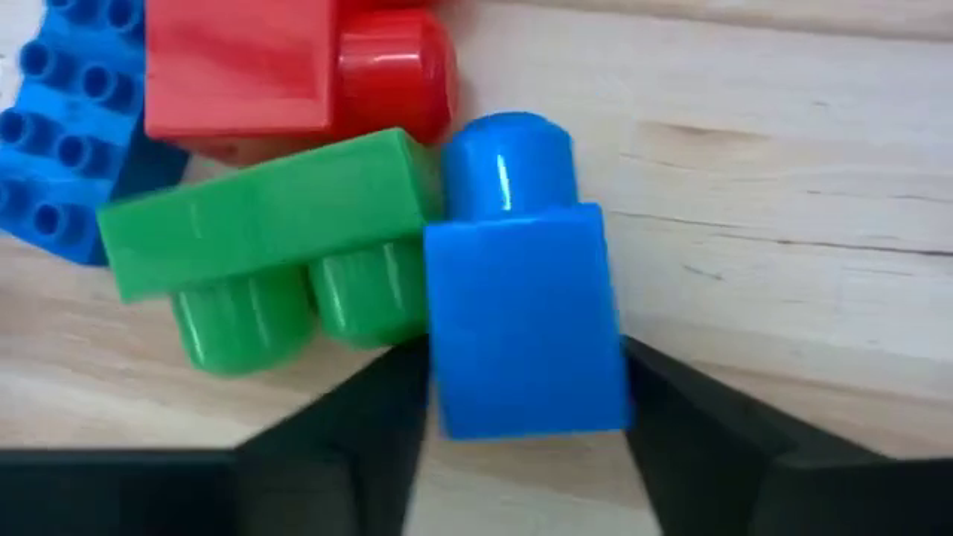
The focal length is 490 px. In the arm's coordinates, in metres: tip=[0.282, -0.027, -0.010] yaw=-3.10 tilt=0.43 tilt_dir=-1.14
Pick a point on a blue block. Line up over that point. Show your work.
Blue block: pixel (520, 283)
Spot straight below the gripper: (524, 352)
Offset right in the picture: about 0.002 m
Offset up in the picture: about 0.016 m
Picture right, in the arm's axes = (cos(yaw), sin(yaw)) = (cos(-3.10), sin(-3.10)) = (-0.999, -0.042)
Picture up, in the arm's axes = (-sin(yaw), cos(yaw)) = (0.042, -0.999)
Move = offset right * picture right + offset up * picture up = 0.002 * (-0.999, -0.042) + 0.016 * (0.042, -0.999) = (-0.001, -0.016) m
Goal = tip + move = (0.282, -0.027) + (-0.001, -0.016) = (0.281, -0.043) m
Length of the move = sqrt((-0.001)^2 + (-0.016)^2) = 0.016 m
Lined up already (within 0.02 m)? 0.016 < 0.02, so yes
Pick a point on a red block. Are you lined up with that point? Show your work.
Red block: pixel (291, 67)
Spot straight below the gripper: (524, 352)
Offset right in the picture: about -0.042 m
Offset up in the picture: about 0.056 m
Picture right, in the arm's axes = (cos(yaw), sin(yaw)) = (cos(-3.10), sin(-3.10)) = (-0.999, -0.042)
Picture up, in the arm's axes = (-sin(yaw), cos(yaw)) = (0.042, -0.999)
Move = offset right * picture right + offset up * picture up = -0.042 * (-0.999, -0.042) + 0.056 * (0.042, -0.999) = (0.044, -0.054) m
Goal = tip + move = (0.282, -0.027) + (0.044, -0.054) = (0.326, -0.081) m
Length of the move = sqrt(0.044^2 + (-0.054)^2) = 0.070 m
Lined up (within 0.02 m)? 0.070 >= 0.02, so no
